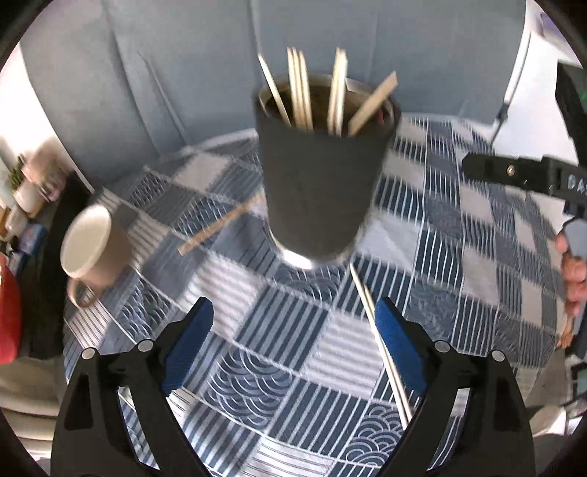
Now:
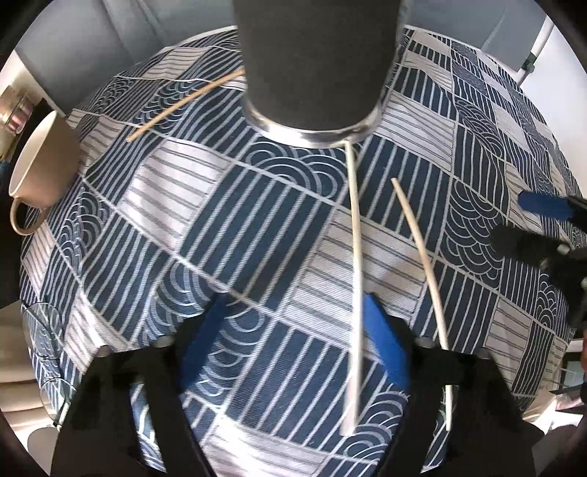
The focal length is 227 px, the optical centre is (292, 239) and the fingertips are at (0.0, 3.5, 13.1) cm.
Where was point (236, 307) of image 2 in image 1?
[275, 371]
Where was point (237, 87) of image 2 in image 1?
[260, 214]
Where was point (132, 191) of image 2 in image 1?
[190, 294]
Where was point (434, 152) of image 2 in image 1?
[400, 260]
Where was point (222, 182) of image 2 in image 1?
[259, 296]
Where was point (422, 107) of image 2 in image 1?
[394, 219]
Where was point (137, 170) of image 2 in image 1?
[192, 278]
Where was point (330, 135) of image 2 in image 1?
[327, 260]
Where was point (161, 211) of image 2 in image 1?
[217, 311]
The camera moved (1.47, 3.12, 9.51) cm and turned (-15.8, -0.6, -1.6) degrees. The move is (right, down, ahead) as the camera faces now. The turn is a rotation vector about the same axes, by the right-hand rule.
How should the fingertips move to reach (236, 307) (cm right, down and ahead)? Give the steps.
In image 1: (275, 371)
Lens distortion: significant, but it mostly cancels in the depth
Corrected for the turn = (275, 371) rotated by (15.8, 0.6, 1.6) degrees = (277, 297)
Disparity in x = 277 - 236 = 41 px
Pixels from centre = 277 - 292 = -15 px
Depth = (focal length × move right - pixels from centre × move ahead) / disparity = (227 × 1.47 - (-15) × 9.51) / 41 = (333.69 - (-142.65)) / 41 = 476.34 / 41 = 11.6 cm
Right of the camera ≈ -3.0 cm
Down from the camera ≈ 3.7 cm
Offset = (right, down, depth) - fingertips = (-3.0, 3.7, 11.6) - (0.0, 3.5, 13.1) = (-3.0, 0.2, -1.5) cm
Between the fingers? maybe
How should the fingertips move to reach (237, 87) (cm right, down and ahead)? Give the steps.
In image 1: (260, 214)
Lens distortion: too large to triangulate
Estimated depth ≈ 17.2 cm
Right of the camera ≈ -5.1 cm
Down from the camera ≈ -14.1 cm
Offset = (right, down, depth) - fingertips = (-5.1, -14.1, 17.2) - (0.0, 3.5, 13.1) = (-5.1, -17.6, 4.1) cm
Between the fingers? no
